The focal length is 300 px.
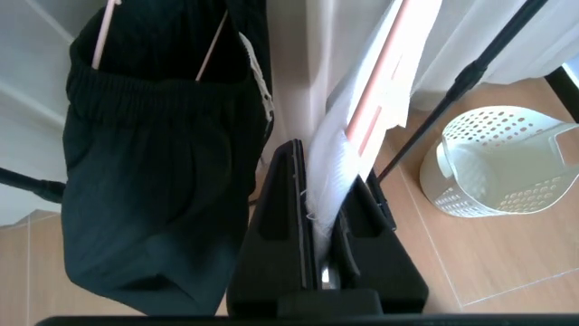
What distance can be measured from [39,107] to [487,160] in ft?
4.91

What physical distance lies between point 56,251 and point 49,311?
0.766ft

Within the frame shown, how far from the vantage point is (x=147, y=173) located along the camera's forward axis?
0.25 metres

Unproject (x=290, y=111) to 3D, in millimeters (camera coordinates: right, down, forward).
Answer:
(12, -159, 913)

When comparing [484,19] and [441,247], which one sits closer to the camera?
[484,19]

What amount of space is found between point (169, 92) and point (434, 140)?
4.388 ft

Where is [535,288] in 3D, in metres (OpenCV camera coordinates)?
(0.940, 0.476, 1.098)

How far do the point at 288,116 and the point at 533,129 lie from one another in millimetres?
874

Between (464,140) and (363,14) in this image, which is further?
(464,140)

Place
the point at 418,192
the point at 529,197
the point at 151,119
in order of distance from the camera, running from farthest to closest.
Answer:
the point at 418,192 → the point at 529,197 → the point at 151,119

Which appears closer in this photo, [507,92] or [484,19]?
[484,19]

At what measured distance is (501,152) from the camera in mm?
1171

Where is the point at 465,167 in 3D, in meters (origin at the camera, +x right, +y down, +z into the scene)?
(0.757, 0.021, 1.234)

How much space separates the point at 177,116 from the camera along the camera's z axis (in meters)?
0.26

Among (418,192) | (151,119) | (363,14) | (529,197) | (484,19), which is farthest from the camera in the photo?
(418,192)

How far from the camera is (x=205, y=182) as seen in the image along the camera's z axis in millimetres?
308

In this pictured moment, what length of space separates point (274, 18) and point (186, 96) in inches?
14.26

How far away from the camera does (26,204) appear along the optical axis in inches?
45.41

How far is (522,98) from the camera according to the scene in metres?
1.36

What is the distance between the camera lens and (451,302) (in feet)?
3.61

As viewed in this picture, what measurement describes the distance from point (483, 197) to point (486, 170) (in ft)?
0.39

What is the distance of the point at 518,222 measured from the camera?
1.19 metres

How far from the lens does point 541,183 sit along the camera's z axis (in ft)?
3.27
